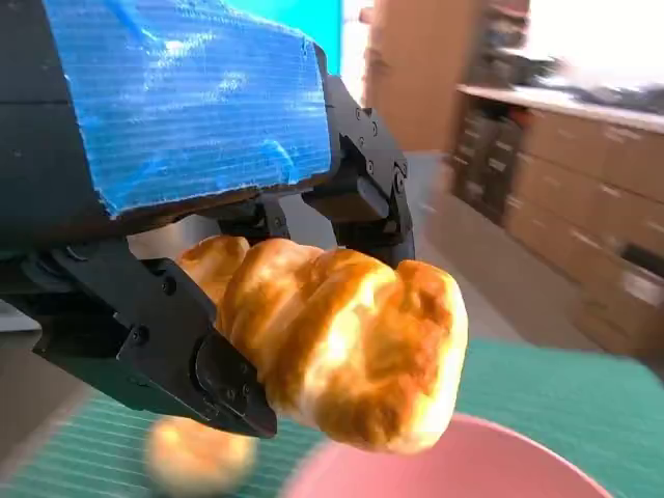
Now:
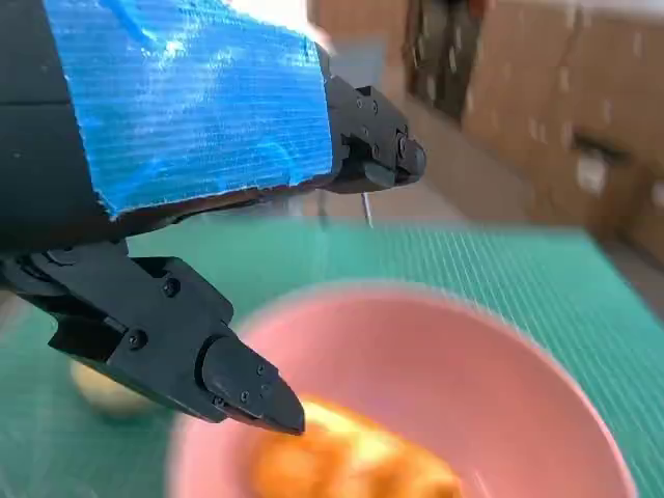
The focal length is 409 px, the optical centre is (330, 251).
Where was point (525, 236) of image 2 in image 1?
[576, 356]
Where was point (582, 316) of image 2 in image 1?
[644, 456]
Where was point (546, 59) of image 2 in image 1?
[592, 168]
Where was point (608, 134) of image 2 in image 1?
[662, 244]
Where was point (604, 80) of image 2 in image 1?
[654, 191]
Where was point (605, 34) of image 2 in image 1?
[652, 149]
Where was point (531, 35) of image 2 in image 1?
[576, 145]
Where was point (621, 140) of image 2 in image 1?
out of view
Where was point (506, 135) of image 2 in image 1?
[552, 236]
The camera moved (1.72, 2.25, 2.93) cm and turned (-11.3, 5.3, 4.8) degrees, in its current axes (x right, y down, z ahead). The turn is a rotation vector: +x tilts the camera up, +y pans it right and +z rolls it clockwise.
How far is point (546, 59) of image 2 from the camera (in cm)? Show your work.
Same point in image 1: (592, 168)
Lens distortion: small
Corrected for the turn = (592, 168) rotated by (11.3, -5.3, -4.8) degrees = (545, 65)
Disparity in y = 65 - 59 = 6 px, too small to triangulate
Estimated depth: about 191.8 cm
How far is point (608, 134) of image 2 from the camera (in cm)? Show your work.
Same point in image 1: (662, 244)
Lens distortion: small
Corrected for the turn = (662, 244) rotated by (11.3, -5.3, -4.8) degrees = (607, 140)
Disparity in y = 140 - 134 = 6 px, too small to triangulate
Estimated depth: about 166.5 cm
